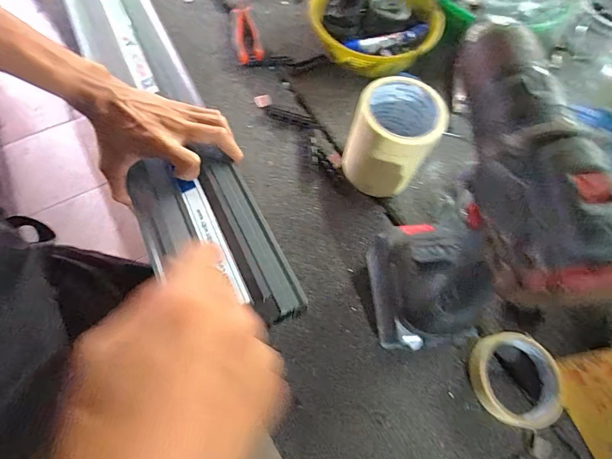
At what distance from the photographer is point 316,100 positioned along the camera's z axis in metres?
0.54

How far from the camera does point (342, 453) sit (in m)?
0.37

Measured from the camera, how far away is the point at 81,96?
0.36 metres

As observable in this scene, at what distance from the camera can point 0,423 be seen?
9.51 inches

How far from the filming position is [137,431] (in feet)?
0.42

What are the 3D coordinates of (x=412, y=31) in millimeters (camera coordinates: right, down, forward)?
(161, -299, 539)

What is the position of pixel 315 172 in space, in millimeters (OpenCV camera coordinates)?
(14, -78, 490)

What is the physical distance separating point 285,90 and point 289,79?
0.072 ft

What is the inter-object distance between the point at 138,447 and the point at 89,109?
13.84 inches

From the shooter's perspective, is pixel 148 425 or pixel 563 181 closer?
pixel 148 425

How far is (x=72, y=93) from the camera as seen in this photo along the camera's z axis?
1.184 feet

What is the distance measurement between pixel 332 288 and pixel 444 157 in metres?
0.26

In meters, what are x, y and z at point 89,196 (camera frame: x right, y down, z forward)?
(-0.994, -0.153, 1.636)

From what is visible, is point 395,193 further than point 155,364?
Yes

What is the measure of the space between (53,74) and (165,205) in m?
0.16

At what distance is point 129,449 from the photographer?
127mm

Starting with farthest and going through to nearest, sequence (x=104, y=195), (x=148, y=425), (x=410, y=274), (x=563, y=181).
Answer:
1. (x=104, y=195)
2. (x=410, y=274)
3. (x=563, y=181)
4. (x=148, y=425)

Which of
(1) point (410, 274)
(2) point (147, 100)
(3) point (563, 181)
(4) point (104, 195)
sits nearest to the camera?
(3) point (563, 181)

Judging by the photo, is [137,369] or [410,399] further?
[410,399]

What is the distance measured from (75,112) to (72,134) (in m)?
0.11

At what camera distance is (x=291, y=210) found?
1.546 feet

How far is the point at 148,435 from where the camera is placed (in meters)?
0.13

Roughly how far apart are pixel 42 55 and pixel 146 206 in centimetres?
16.9
